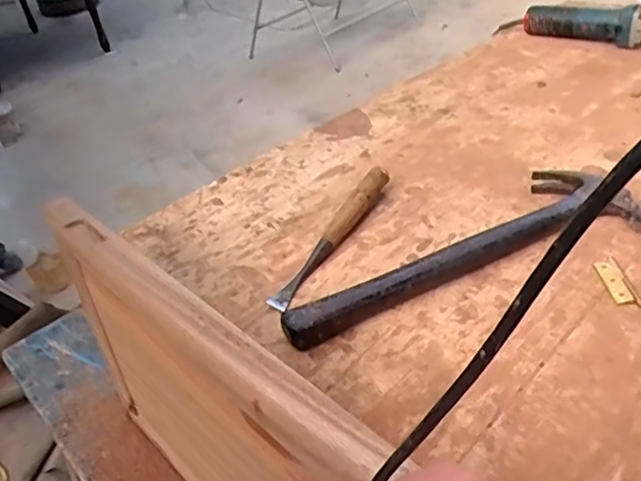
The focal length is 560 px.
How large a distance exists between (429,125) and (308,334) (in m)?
0.474

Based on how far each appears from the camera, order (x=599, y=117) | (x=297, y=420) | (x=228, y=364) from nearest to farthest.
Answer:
(x=297, y=420) → (x=228, y=364) → (x=599, y=117)

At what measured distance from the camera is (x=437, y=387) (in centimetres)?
47.7

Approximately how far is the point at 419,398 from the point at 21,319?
1329mm

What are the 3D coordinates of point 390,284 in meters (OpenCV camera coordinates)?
(0.068, 0.043, 0.550)

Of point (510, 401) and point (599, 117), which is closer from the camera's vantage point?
point (510, 401)

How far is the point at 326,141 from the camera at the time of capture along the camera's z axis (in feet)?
2.827

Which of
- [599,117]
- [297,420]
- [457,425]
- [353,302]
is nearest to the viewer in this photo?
[297,420]

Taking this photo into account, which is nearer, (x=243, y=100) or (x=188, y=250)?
(x=188, y=250)

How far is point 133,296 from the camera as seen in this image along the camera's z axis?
1.583 ft

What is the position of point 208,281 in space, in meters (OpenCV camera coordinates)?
(-0.124, 0.045, 0.629)

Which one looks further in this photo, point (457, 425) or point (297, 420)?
point (457, 425)

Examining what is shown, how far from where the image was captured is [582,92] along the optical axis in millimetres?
871

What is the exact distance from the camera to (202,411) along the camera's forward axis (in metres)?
0.495

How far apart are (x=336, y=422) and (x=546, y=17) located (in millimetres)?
1016

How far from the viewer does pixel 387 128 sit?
0.882 meters

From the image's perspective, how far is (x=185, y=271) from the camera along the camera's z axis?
64.9cm

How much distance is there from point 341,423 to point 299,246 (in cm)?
33.0

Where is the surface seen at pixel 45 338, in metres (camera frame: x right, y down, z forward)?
(-0.436, 0.156, 0.901)

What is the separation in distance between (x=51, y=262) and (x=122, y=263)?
141.4 cm

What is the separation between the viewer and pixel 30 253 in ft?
6.573

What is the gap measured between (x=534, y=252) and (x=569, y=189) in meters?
0.117

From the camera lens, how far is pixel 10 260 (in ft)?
5.894
